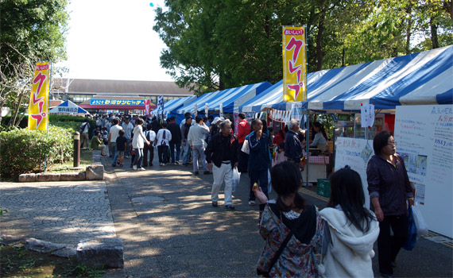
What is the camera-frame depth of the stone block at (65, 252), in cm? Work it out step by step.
Opposite edges: (51, 253), (76, 253)
Actual size parallel to the image plane ≈ 32.3 cm
Apparent size = 76 - 51 = 25 px
Focal length ≈ 410 px
Distance from the camera = focal length × actual size / apparent size = 410 × 32.3 / 25 = 529.7 cm
